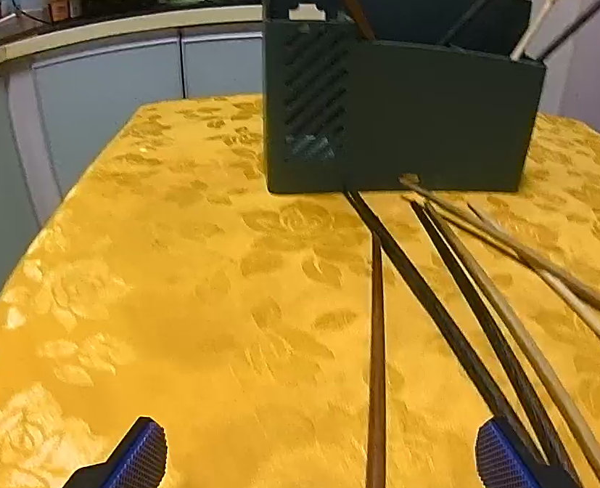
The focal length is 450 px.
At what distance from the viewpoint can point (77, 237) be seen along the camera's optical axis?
0.931 ft

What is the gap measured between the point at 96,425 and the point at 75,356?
4.5 centimetres

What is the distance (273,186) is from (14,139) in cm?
95.9

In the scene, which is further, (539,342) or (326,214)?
(326,214)

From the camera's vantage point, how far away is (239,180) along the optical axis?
1.150 ft

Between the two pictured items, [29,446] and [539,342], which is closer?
[29,446]

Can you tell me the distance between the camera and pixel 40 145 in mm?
975

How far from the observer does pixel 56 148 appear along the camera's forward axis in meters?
0.987

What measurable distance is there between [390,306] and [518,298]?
0.253 feet

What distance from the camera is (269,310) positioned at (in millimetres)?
222

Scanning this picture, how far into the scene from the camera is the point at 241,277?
0.801ft

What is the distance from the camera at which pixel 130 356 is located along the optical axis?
194mm

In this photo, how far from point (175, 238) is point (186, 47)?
78.8cm

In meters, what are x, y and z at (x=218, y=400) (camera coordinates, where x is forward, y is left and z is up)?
(0.174, 0.034, -0.064)

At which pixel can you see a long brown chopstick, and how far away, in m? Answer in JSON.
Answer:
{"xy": [375, 441], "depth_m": 0.156}

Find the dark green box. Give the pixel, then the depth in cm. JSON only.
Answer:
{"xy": [401, 115], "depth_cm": 30.1}

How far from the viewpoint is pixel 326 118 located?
0.979 feet

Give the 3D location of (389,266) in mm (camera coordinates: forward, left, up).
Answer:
(254, -51, -13)
